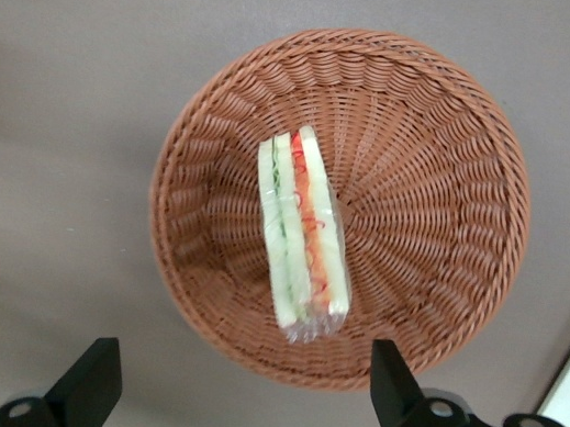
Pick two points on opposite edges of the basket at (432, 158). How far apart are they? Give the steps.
Real size ≈ 28.9 cm
Edge pixels: (158, 257), (521, 157)
Size in pixels = √((521 - 158)² + (257 - 157)²) = 377 px
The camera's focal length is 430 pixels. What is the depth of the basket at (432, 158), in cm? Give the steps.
Depth = focal length × real size / size in pixels = 430 × 28.9 / 377 = 33.0 cm
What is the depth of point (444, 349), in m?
0.352
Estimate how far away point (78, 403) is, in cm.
11.7
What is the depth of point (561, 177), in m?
0.367
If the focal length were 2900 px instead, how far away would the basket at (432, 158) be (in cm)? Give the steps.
Depth = focal length × real size / size in pixels = 2900 × 28.9 / 377 = 222.3 cm
